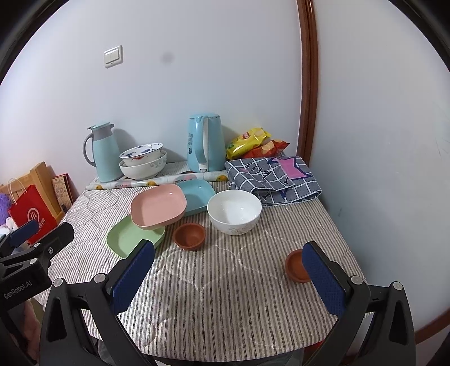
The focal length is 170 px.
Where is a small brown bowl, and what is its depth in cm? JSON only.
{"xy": [188, 236], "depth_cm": 38.3}
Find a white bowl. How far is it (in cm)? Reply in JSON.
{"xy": [233, 210], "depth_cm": 43.5}
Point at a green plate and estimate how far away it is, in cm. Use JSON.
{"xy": [125, 235], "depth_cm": 38.2}
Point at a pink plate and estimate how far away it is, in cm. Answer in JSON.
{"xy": [160, 206], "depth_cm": 42.3}
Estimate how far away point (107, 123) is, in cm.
52.8
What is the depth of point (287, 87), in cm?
60.8
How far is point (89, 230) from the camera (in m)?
0.392
